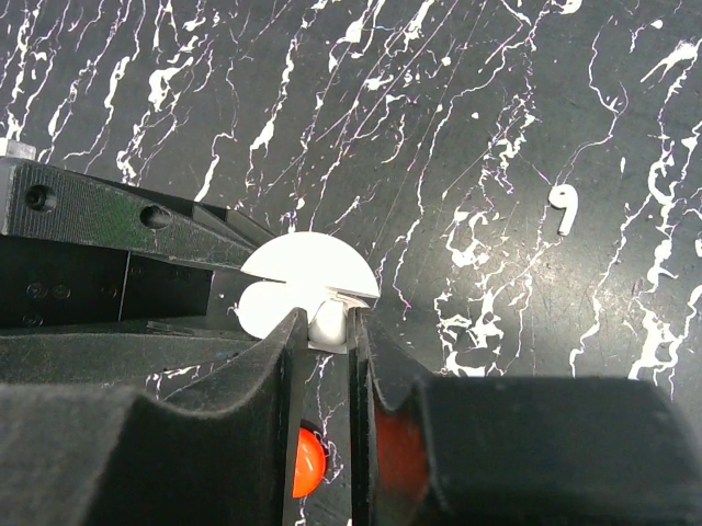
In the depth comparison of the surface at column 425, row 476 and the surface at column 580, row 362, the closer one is the surface at column 425, row 476.
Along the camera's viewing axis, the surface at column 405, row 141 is 32.4 centimeters out.
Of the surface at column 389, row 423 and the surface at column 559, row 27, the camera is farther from the surface at column 559, row 27.
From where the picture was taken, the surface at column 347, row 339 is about 14.0 centimeters away.
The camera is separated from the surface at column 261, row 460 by 6.3 centimeters.
